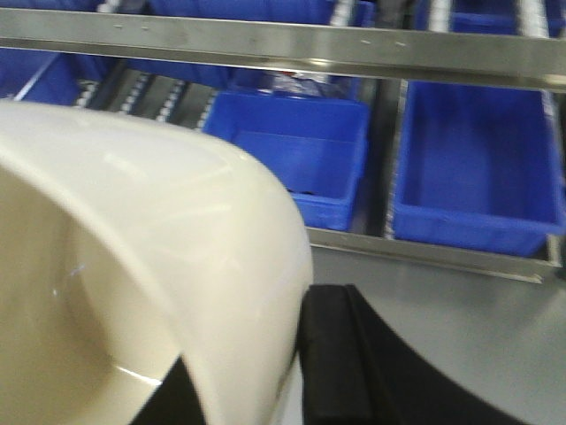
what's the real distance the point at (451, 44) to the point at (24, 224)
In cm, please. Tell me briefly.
~65.2cm
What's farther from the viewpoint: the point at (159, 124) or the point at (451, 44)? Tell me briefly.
The point at (451, 44), I'd say.
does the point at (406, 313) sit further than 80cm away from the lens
yes
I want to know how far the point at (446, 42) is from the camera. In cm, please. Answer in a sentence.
It's roughly 65.7cm from the lens.
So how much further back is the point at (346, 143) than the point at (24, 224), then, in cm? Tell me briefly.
Approximately 116.1cm.
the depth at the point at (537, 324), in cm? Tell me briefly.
Looks like 106.1cm.
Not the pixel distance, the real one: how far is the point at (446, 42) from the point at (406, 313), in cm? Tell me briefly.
About 68.9cm, straight-line.
